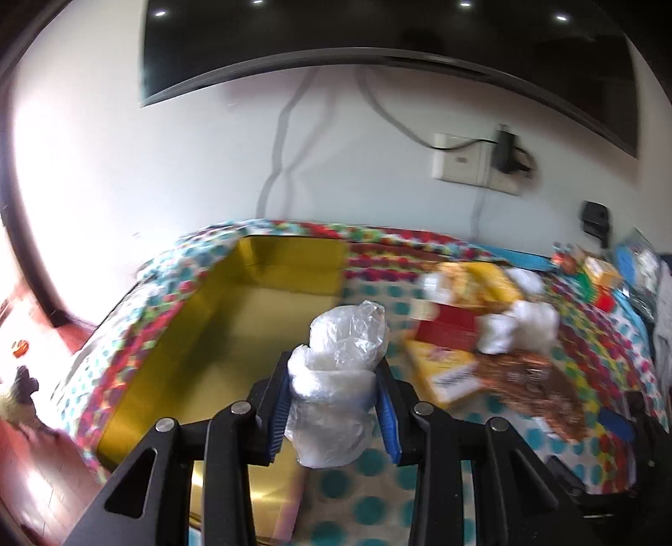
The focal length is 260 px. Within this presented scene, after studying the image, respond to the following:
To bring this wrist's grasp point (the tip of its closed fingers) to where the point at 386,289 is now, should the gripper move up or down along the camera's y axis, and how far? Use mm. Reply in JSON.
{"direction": "up", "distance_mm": 35}

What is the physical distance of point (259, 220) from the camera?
45.1cm

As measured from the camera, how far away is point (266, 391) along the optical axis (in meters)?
0.084

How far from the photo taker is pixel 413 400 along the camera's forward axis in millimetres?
80

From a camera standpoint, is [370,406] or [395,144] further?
[395,144]

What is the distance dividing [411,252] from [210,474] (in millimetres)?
407

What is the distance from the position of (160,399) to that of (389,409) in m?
0.223

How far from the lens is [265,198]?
462 mm

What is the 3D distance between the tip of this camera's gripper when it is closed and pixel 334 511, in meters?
0.122

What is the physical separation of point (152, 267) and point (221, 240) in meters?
0.339

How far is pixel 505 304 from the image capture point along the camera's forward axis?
9.80 inches

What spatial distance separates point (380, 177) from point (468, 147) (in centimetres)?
16.8

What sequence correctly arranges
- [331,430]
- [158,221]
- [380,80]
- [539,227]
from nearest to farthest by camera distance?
[331,430]
[380,80]
[539,227]
[158,221]

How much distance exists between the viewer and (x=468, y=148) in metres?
0.342

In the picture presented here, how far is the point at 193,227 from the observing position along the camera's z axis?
0.520 metres

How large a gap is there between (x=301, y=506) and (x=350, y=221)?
0.439m

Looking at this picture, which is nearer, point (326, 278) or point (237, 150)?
point (326, 278)

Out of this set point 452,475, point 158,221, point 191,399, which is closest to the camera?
point 452,475

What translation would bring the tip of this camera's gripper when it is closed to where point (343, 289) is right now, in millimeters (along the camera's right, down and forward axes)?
(15, -35, 204)

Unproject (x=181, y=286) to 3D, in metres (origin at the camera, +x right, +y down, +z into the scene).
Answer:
(-0.226, -0.004, 0.341)

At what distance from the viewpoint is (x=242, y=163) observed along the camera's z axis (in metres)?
0.424

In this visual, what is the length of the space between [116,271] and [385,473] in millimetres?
948

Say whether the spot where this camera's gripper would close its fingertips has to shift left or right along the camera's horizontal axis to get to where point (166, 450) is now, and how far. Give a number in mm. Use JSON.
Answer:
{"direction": "left", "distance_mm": 45}

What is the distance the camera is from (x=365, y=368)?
0.099 meters

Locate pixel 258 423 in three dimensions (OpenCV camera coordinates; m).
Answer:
(-0.023, 0.041, 0.069)

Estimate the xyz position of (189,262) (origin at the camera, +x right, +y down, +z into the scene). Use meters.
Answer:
(-0.223, -0.042, 0.360)

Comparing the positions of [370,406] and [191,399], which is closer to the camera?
[370,406]
